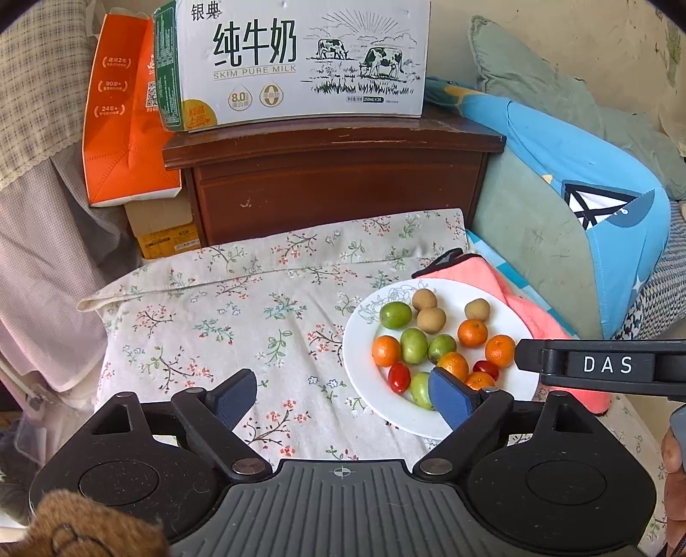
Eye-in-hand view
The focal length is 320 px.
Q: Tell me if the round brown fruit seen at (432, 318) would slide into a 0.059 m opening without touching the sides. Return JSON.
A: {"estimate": true}
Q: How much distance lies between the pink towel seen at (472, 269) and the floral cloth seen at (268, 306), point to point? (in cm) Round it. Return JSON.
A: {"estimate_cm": 25}
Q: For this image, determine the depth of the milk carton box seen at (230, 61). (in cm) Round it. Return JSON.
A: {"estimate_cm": 30}
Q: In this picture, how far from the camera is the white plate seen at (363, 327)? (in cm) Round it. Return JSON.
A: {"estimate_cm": 33}
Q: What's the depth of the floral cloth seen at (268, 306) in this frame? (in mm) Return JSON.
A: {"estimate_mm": 360}
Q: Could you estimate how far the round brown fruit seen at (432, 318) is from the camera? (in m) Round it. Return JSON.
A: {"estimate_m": 0.32}
